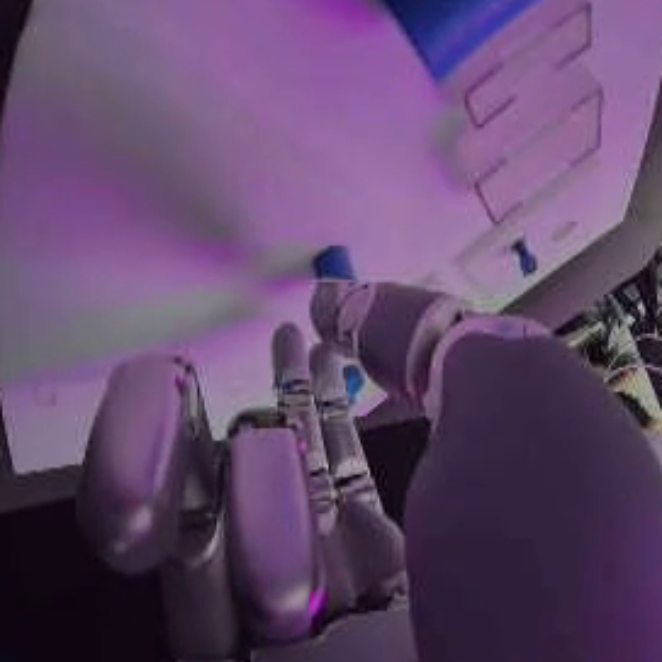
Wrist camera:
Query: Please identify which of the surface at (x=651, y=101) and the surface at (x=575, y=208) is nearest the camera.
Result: The surface at (x=651, y=101).
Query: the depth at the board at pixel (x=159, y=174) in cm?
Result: About 10.1cm.
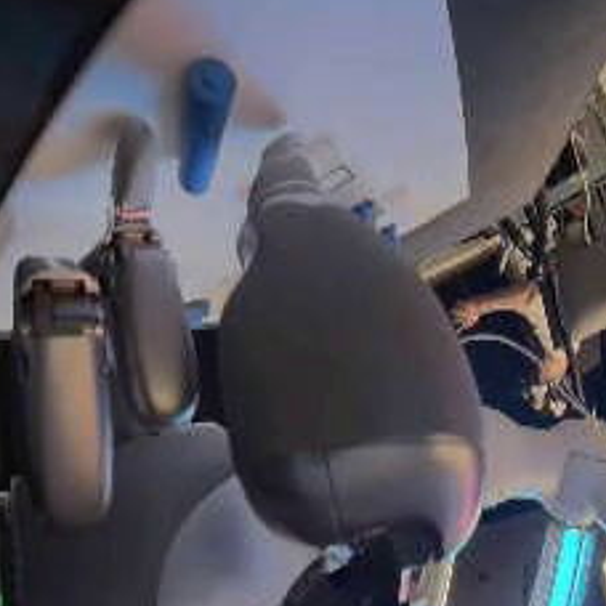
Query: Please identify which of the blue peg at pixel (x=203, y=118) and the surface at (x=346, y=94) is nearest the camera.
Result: The blue peg at pixel (x=203, y=118).
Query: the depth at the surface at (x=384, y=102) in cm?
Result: About 15.2cm.
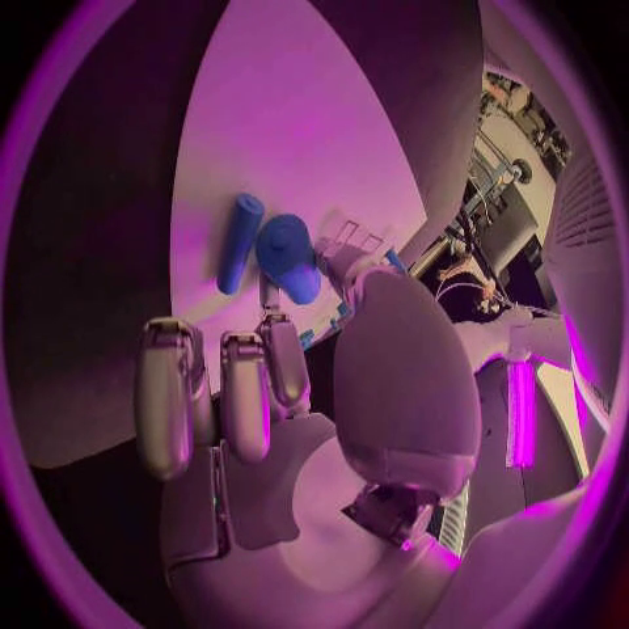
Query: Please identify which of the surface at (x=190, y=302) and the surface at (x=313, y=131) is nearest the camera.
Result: The surface at (x=313, y=131).
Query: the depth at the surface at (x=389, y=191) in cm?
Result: About 14.7cm.
